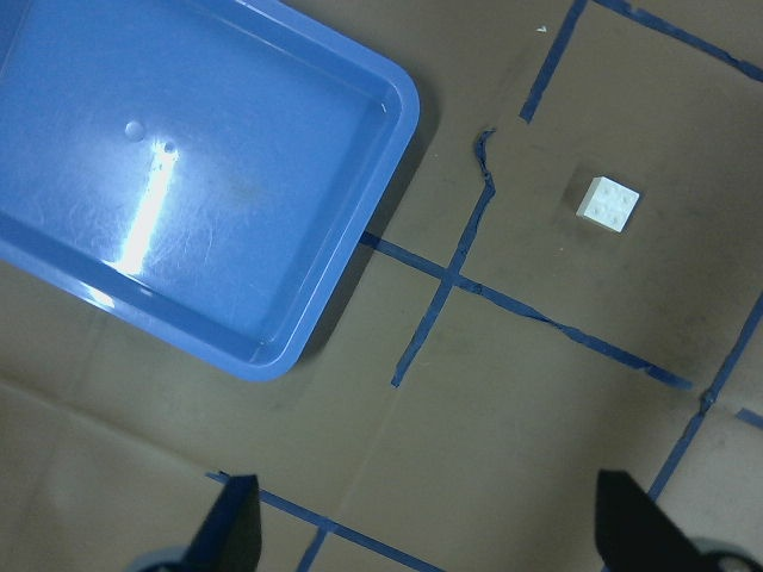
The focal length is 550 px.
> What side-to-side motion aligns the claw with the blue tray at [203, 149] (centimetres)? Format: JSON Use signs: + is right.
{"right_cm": -15.5}
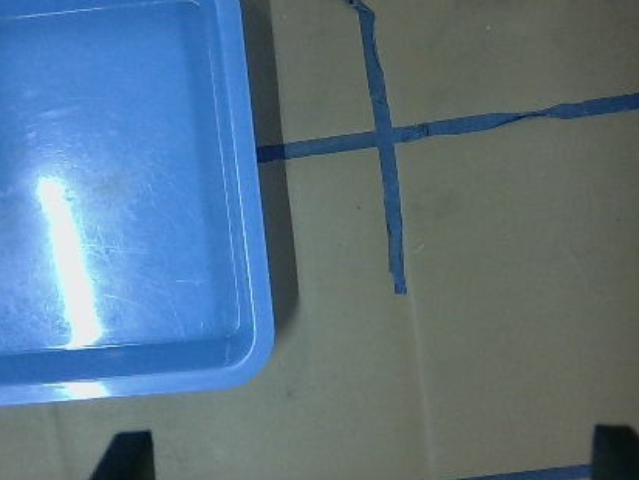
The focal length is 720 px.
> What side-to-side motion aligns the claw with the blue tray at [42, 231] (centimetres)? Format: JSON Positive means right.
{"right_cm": -19.0}
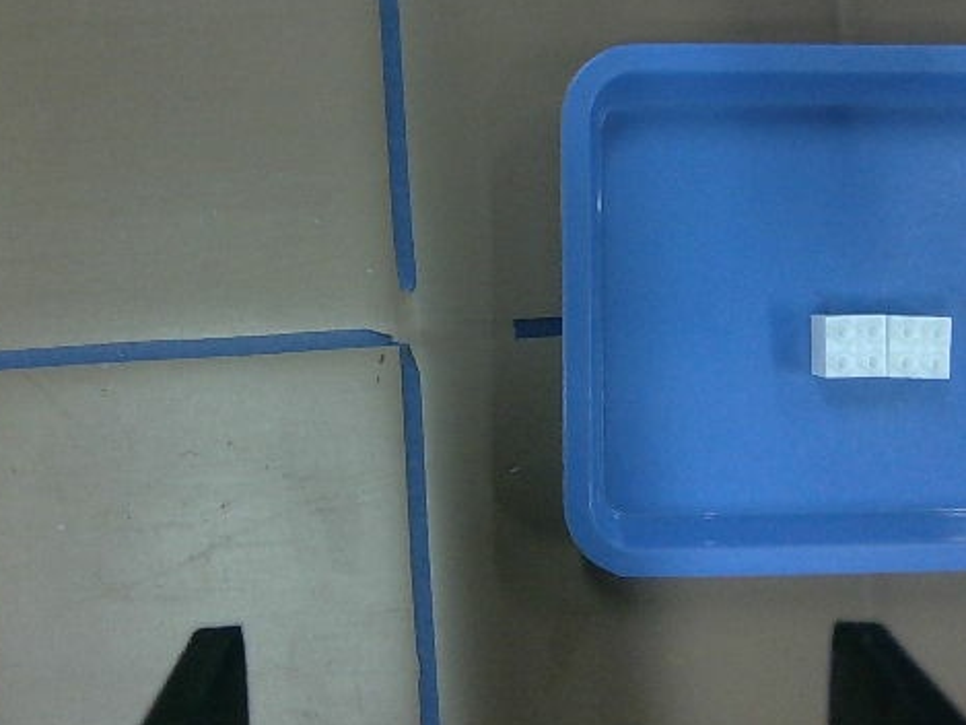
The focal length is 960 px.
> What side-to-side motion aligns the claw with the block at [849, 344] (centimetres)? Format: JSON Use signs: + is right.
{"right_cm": 18.0}
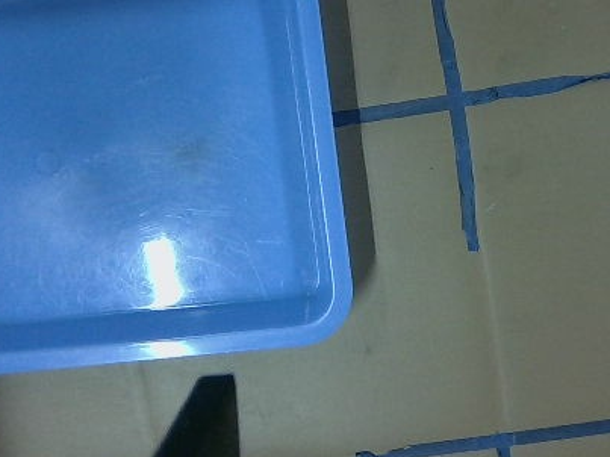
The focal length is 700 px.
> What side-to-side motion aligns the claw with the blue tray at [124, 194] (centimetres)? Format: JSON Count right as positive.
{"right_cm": -19.5}
